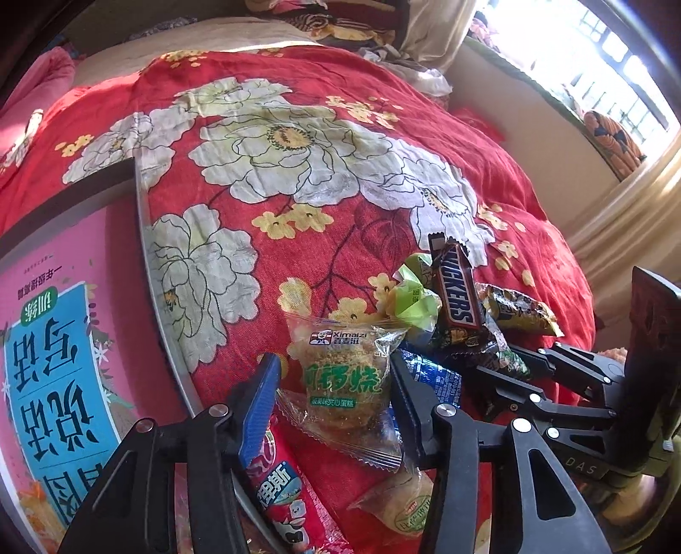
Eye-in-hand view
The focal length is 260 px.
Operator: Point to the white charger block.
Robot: No white charger block in view, so I can't say.
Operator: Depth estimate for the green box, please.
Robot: The camera can't see the green box from here.
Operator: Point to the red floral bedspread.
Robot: (340, 191)
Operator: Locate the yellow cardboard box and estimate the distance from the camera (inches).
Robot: There isn't a yellow cardboard box in this view.
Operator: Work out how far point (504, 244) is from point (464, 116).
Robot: 54.6 inches
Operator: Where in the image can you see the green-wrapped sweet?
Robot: (413, 293)
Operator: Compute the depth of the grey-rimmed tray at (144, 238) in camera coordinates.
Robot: 4.5 inches
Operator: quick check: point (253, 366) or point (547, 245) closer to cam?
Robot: point (253, 366)
